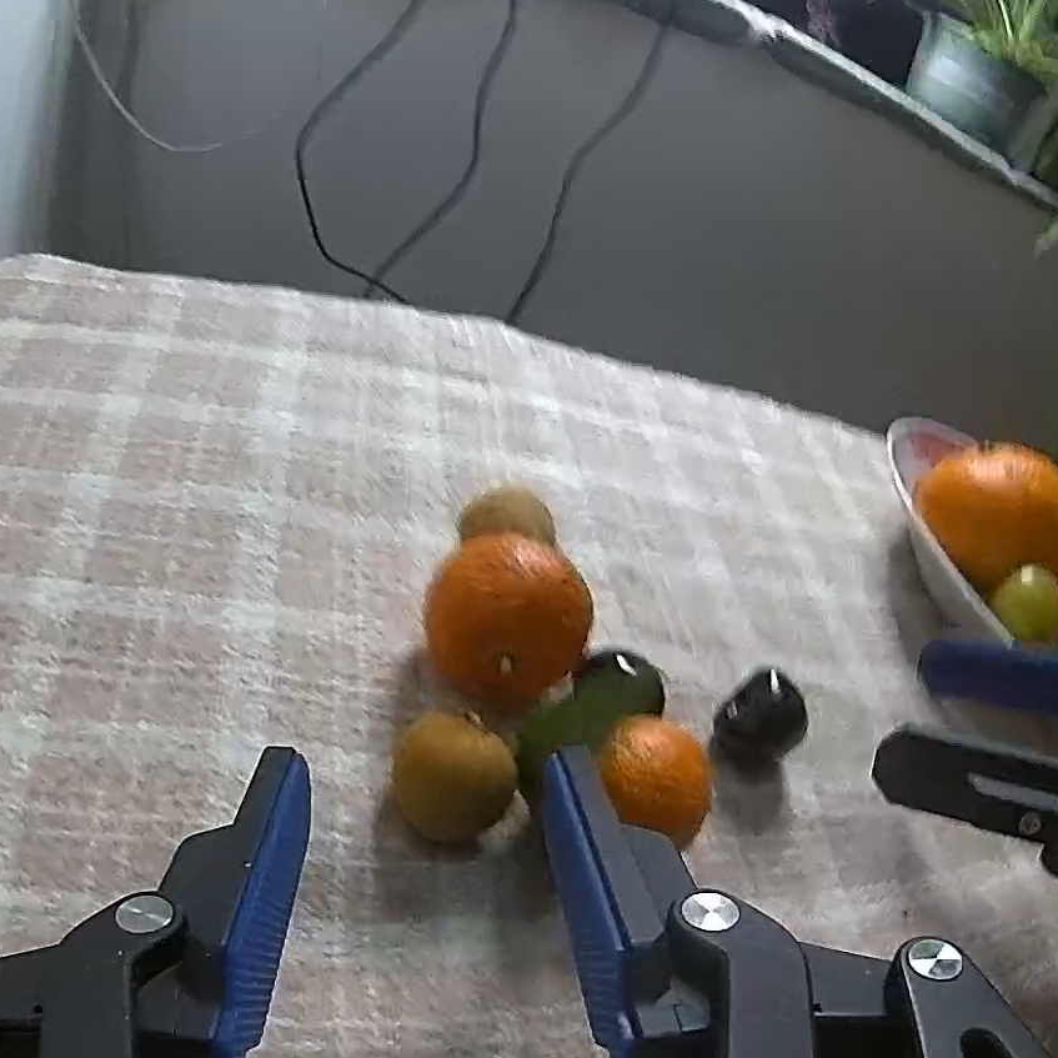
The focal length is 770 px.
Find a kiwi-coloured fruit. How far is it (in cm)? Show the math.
Position in the image: (452, 786)
Edges: (444, 842), (464, 713)
Span in pixels = sqrt((464 - 444)^2 + (842 - 713)^2) = 131 px
Actual span: about 2.7 cm
Distance = focal length * actual span / span in pixels = 770 * 2.7 / 131 = 15.9 cm
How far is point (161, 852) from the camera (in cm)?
13.4
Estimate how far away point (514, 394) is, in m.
0.28
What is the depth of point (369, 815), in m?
0.15
